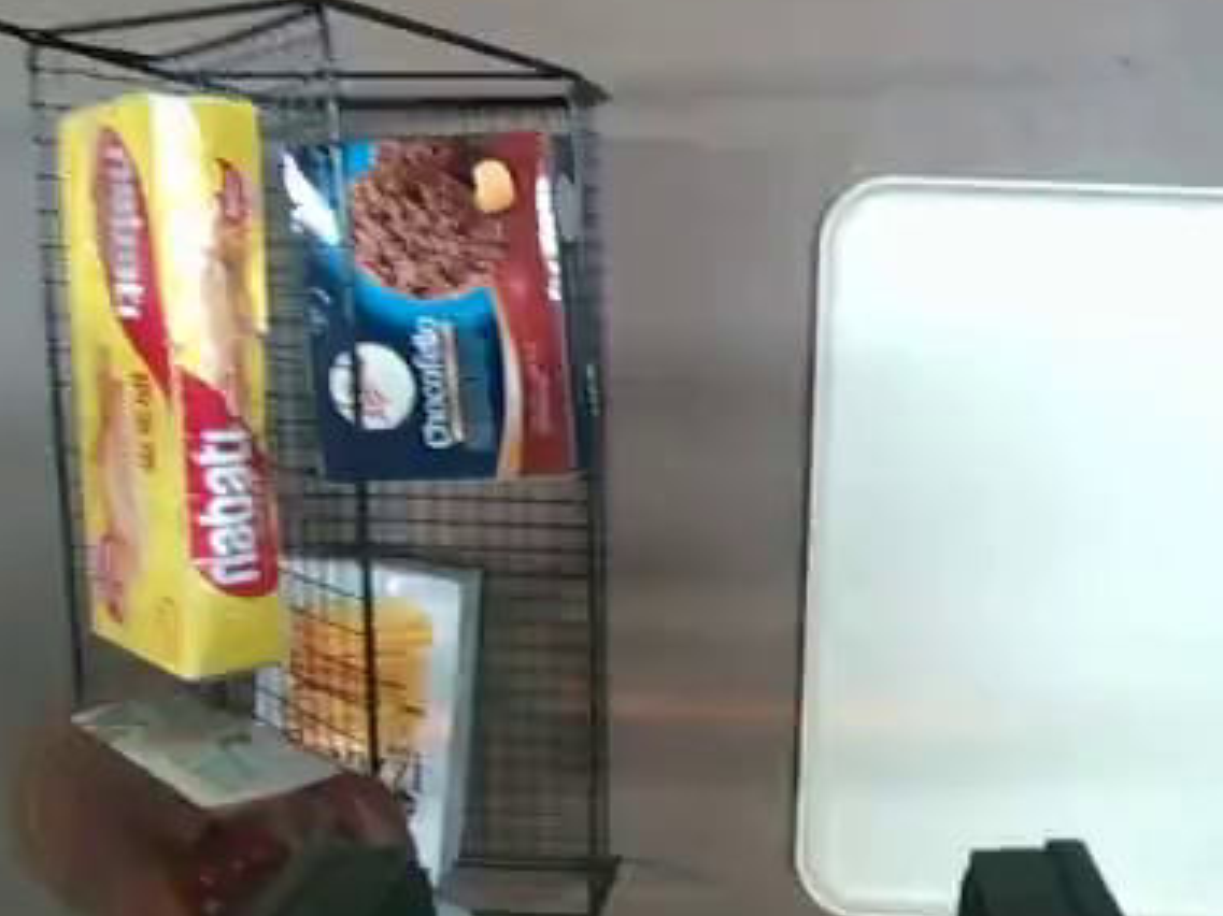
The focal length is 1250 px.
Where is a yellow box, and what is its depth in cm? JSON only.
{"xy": [156, 169], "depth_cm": 40.2}
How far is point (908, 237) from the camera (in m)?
0.603
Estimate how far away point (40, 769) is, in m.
0.437
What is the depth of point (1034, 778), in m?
0.643
